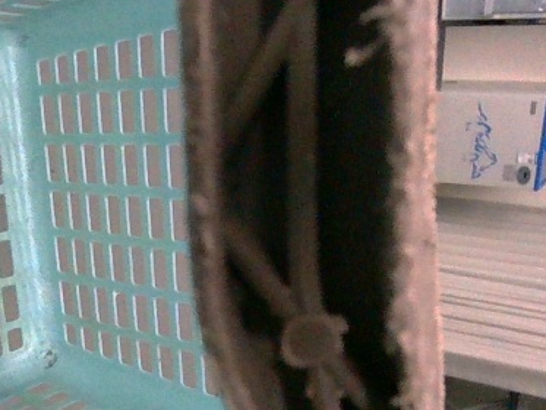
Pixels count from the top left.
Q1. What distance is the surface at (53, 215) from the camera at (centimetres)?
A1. 32.9 cm

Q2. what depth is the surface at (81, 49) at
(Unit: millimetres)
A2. 288 mm

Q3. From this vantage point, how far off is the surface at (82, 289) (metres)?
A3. 0.328 m

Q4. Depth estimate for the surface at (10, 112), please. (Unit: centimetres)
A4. 31.8 cm

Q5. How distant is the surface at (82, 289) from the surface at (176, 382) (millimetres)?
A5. 81 mm

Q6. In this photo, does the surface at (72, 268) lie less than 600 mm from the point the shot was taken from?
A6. yes

